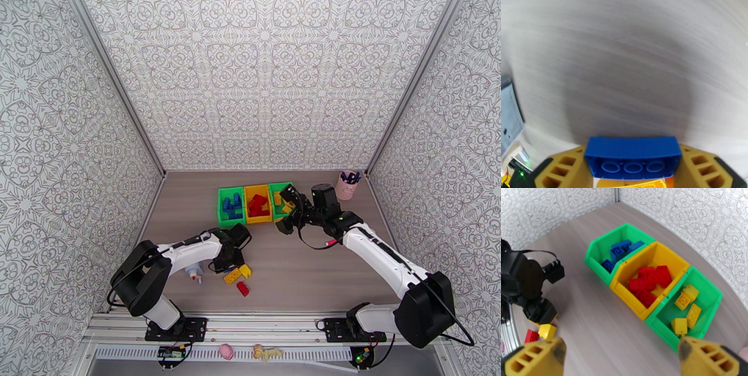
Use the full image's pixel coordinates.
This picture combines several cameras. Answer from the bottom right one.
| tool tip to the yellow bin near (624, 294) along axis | 199 mm |
